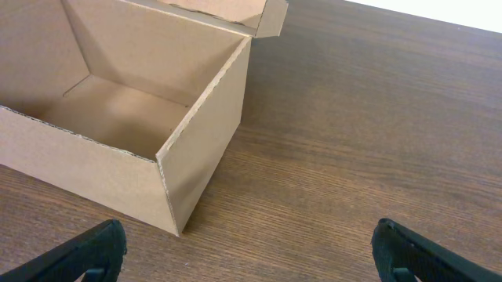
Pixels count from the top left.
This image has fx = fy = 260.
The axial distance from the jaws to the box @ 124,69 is 8.1 in.
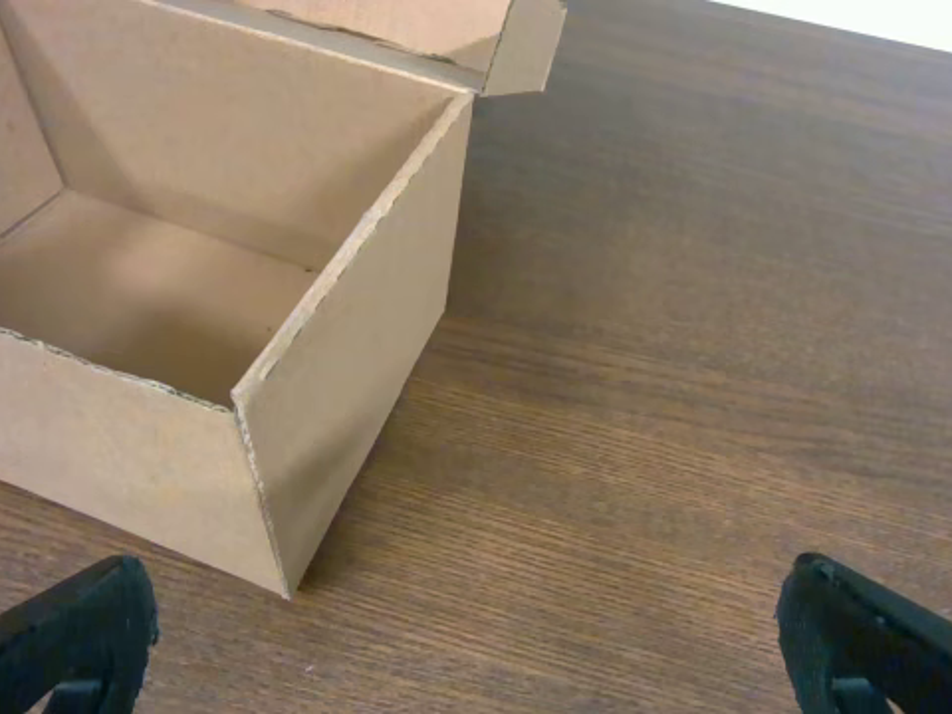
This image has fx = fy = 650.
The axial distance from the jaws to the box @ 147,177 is 8.1 in.
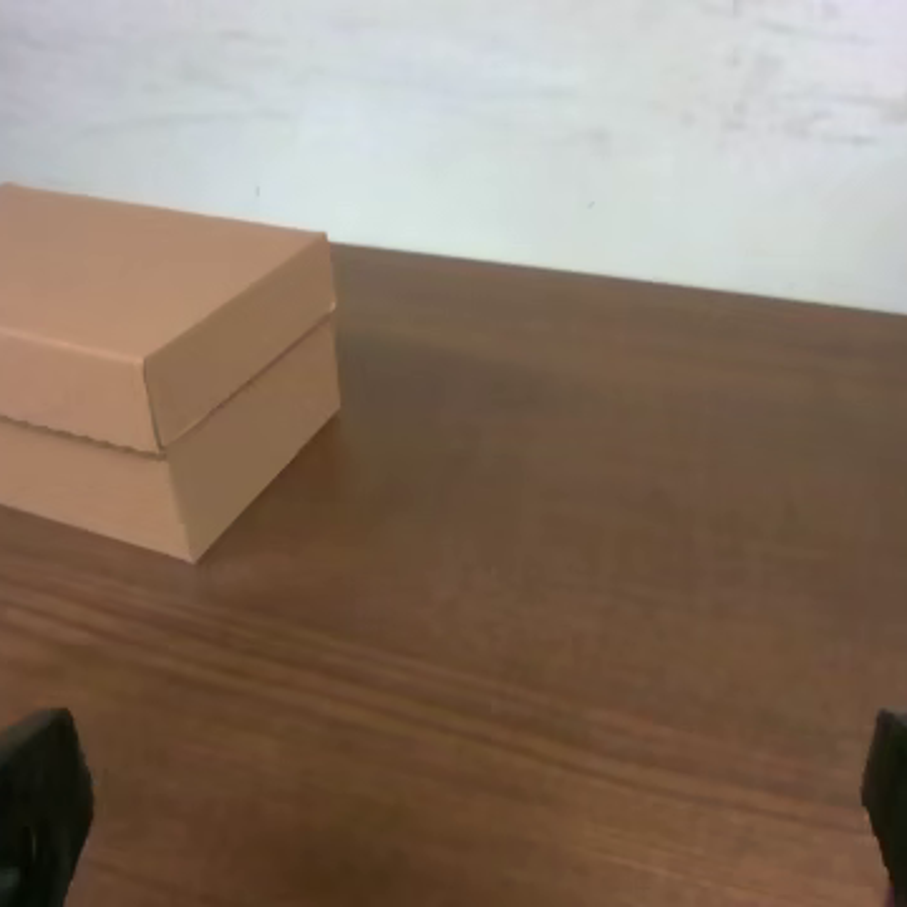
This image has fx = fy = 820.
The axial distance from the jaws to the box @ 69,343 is 8.4 in.
